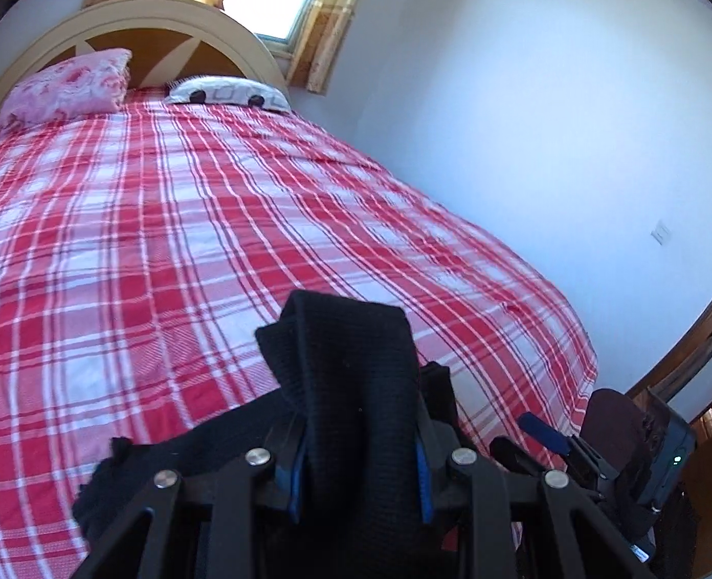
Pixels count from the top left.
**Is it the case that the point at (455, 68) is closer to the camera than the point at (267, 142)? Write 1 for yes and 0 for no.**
0

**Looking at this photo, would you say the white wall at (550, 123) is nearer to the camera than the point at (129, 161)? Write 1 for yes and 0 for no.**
0

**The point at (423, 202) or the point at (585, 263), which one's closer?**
point at (423, 202)

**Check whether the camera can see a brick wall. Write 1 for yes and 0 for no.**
0

